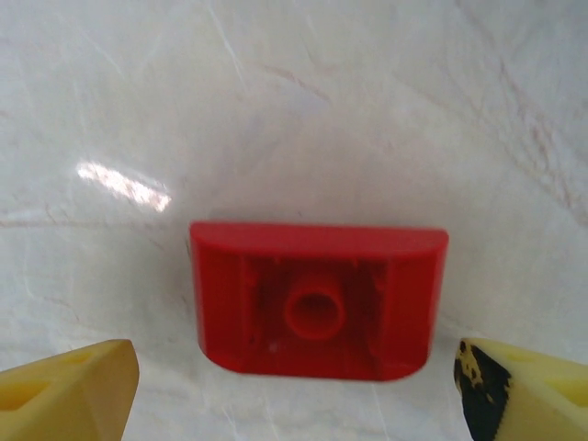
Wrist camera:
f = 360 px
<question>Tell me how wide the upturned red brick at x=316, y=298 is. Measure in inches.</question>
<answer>1.4</answer>
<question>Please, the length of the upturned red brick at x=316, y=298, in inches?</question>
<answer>2.2</answer>
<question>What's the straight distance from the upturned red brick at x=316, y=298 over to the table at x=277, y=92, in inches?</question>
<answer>1.9</answer>
